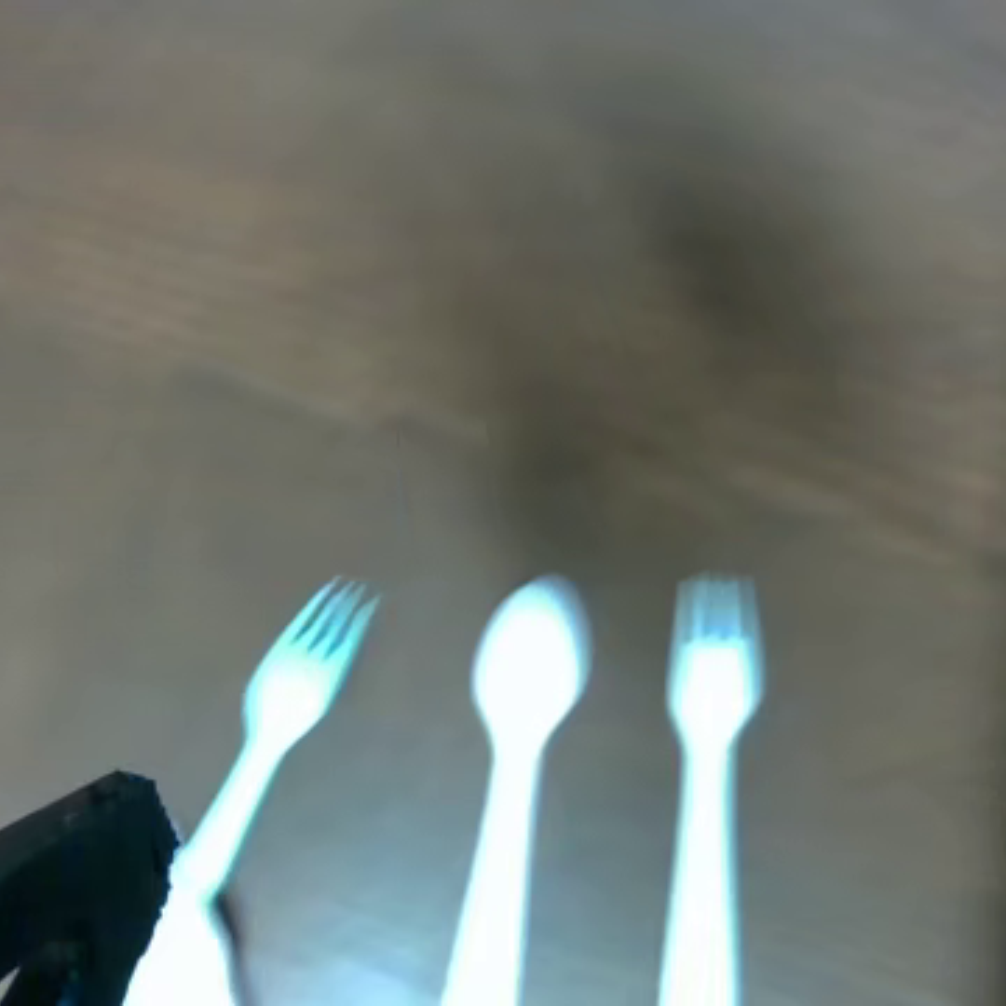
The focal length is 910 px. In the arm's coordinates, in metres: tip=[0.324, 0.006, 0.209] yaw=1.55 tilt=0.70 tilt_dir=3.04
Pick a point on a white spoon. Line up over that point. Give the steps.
White spoon: at (529, 680)
Where the gripper would land: (536, 759)
Gap right in the image ≈ -0.004 m
Gap up in the image ≈ 0.026 m
Image right, in the arm's axes = (cos(yaw), sin(yaw)) = (cos(1.55), sin(1.55)) = (0.021, 1.000)
Image up, in the arm's axes = (-sin(yaw), cos(yaw)) = (-1.000, 0.021)
Move = gap right × image right + gap up × image up = -0.004 × (0.021, 1.000) + 0.026 × (-1.000, 0.021) = (-0.026, -0.003) m
Goal = tip + move = (0.324, 0.006) + (-0.026, -0.003) = (0.298, 0.003) m
Distance to move = √((-0.026)² + (-0.003)²) = 0.026 m
Lined up before moving (within 0.02 m)? 0.026 ≥ 0.02, so no
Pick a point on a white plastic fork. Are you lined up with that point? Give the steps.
White plastic fork: at (188, 965)
Where the gripper would land: (536, 759)
Gap right in the image ≈ -0.109 m
Gap up in the image ≈ -0.063 m
Image right, in the arm's axes = (cos(yaw), sin(yaw)) = (cos(1.55), sin(1.55)) = (0.021, 1.000)
Image up, in the arm's axes = (-sin(yaw), cos(yaw)) = (-1.000, 0.021)
Move = gap right × image right + gap up × image up = -0.109 × (0.021, 1.000) + (-0.063) × (-1.000, 0.021) = (0.061, -0.110) m
Goal = tip + move = (0.324, 0.006) + (0.061, -0.110) = (0.385, -0.104) m
Distance to move = √(0.061² + (-0.110)²) = 0.126 m
Lined up (within 0.02 m)? 0.126 ≥ 0.02, so no
